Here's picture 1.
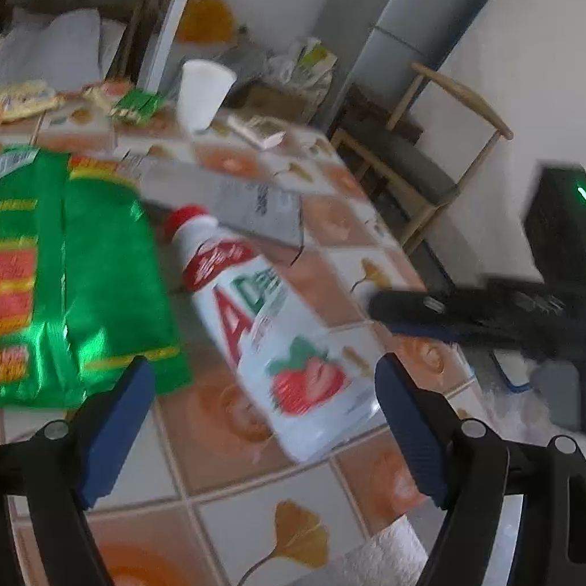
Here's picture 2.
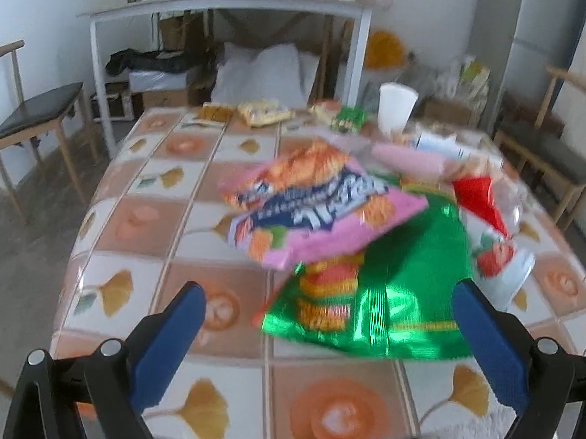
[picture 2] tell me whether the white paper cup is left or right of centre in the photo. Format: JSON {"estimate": "right"}
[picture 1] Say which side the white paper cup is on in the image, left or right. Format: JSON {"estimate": "left"}
